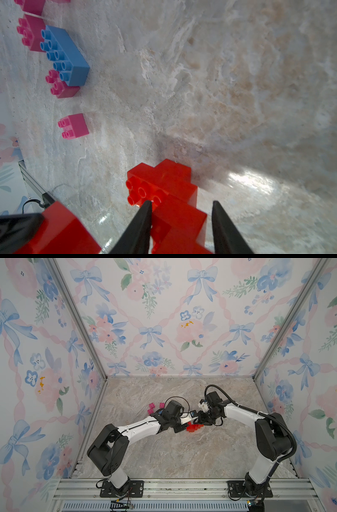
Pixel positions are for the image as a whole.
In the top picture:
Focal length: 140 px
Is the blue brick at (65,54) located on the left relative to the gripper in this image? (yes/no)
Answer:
yes
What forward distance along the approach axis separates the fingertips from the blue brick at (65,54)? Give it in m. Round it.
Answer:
roughly 0.12 meters
